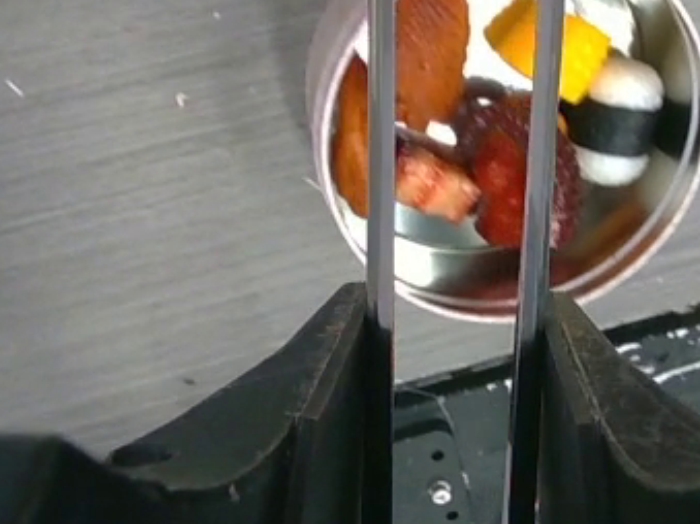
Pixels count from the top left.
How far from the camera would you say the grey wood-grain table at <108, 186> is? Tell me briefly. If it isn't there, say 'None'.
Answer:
12.6 inches.
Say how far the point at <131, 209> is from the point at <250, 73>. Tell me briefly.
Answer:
Best guess: 2.8 inches.
